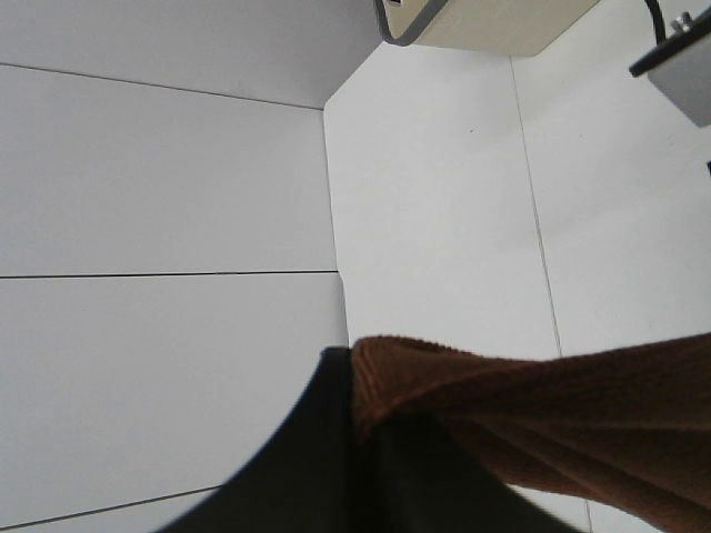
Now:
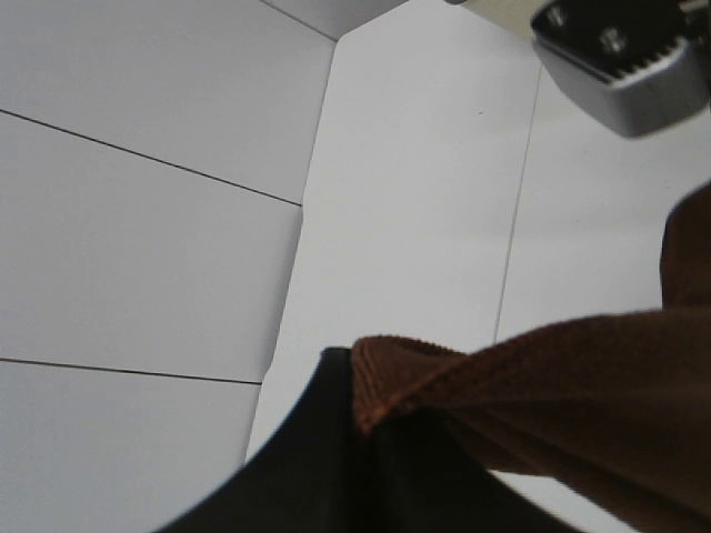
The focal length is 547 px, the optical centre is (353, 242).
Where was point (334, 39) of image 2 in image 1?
[320, 108]
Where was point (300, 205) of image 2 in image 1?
[337, 271]
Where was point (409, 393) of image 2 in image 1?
on the gripper
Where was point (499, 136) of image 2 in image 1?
[496, 146]
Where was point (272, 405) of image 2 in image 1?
hidden
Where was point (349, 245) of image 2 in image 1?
[394, 294]
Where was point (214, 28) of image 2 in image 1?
[209, 138]
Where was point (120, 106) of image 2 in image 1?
[147, 237]
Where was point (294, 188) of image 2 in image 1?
[326, 256]
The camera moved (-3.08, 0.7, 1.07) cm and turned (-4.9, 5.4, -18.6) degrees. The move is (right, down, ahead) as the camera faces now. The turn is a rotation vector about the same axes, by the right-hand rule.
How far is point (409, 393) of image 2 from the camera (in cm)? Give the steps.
Same point in image 1: it moves with the camera, so can't triangulate
Depth: about 8.8 cm
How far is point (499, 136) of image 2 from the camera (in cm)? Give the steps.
Same point in image 1: (496, 146)
Lens distortion: small
Corrected for the turn = (496, 146) rotated by (4.9, -5.4, 18.6) degrees = (475, 143)
Parallax in x = 475 - 499 = -24 px
Pixels from centre = 475 - 353 = 122 px
Depth = (focal length * move right - pixels from centre * move ahead) / parallax = (547 * (-3.08) - 122 * 1.07) / (-24) = (-1684.76 - 130.54) / (-24) = -1815.3 / (-24) = 75.6 cm
